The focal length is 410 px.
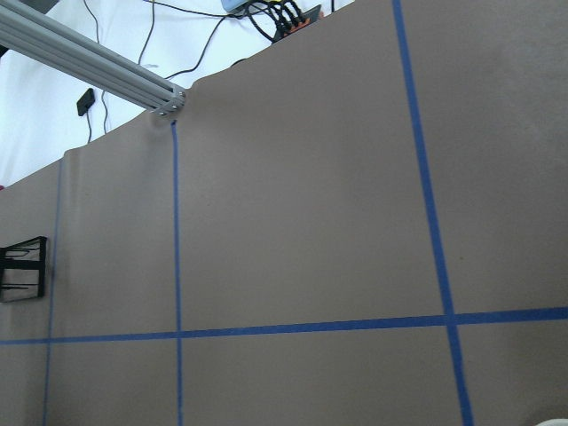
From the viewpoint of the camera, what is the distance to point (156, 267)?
64.4cm

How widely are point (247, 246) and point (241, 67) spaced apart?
271mm

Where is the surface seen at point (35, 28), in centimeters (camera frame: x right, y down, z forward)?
(-31.3, -22.9, 51.1)

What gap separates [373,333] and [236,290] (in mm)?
196

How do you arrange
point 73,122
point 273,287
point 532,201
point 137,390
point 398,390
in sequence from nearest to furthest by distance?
point 532,201 → point 398,390 → point 273,287 → point 137,390 → point 73,122

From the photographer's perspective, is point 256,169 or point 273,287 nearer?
point 273,287

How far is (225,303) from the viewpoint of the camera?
552 mm

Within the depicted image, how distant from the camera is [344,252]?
465 millimetres

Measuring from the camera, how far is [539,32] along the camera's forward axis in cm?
39.0

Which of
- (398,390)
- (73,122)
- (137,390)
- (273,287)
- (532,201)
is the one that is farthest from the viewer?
(73,122)

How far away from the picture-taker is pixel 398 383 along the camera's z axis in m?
0.406

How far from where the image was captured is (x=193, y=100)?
2.173 feet

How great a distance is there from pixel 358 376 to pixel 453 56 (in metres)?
0.353

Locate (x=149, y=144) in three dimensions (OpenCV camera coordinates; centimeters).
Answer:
(-23.4, -11.7, 71.0)

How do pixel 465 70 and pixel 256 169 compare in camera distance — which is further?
pixel 256 169

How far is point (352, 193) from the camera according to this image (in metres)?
0.473

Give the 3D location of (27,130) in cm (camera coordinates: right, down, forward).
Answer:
(-78.2, -24.9, 124.6)

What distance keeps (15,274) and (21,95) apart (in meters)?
0.707

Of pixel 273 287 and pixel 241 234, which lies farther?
pixel 241 234

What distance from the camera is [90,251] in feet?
2.494

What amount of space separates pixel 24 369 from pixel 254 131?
69.1 centimetres

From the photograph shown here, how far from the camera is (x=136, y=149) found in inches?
28.72

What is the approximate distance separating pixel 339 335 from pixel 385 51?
33.1cm
